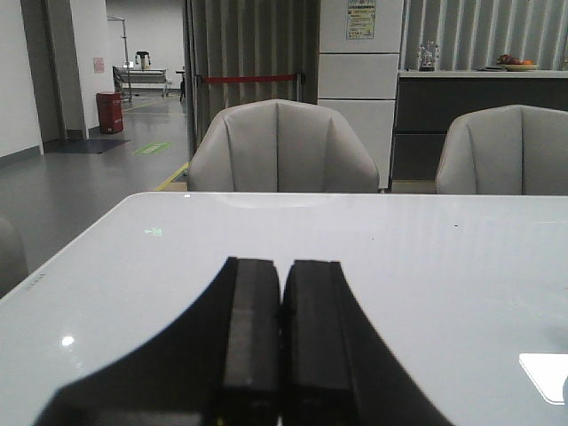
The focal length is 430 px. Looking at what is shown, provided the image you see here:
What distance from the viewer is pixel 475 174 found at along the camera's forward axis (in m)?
1.076

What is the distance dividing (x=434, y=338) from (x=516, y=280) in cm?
19.2

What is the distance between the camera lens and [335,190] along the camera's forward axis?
1.164 metres

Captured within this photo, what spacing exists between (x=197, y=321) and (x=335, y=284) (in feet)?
0.112

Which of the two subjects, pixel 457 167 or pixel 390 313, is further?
pixel 457 167

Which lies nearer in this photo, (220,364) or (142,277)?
(220,364)

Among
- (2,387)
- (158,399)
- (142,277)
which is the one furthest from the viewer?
(142,277)

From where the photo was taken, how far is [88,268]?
589 millimetres

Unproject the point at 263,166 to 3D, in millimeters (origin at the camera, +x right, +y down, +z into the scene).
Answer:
(-60, -75, 1208)

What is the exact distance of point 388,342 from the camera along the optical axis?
44.1 cm

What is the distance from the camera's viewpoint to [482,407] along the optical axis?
14.03 inches

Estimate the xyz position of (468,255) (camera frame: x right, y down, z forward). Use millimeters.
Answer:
(268, 90, 639)

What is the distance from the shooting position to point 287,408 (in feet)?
0.236

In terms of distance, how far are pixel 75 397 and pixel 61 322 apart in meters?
0.474

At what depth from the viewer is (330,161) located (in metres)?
1.176

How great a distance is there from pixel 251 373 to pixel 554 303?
0.550 metres

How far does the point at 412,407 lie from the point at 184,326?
4.2 centimetres

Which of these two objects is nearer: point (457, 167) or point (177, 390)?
point (177, 390)

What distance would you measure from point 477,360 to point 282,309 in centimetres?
38.7

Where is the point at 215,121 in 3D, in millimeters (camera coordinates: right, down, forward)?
(-192, -199, 1201)

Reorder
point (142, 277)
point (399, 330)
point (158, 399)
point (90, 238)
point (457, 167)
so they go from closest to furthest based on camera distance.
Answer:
point (158, 399) → point (399, 330) → point (142, 277) → point (90, 238) → point (457, 167)

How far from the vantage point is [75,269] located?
587mm

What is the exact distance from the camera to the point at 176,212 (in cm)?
81.8
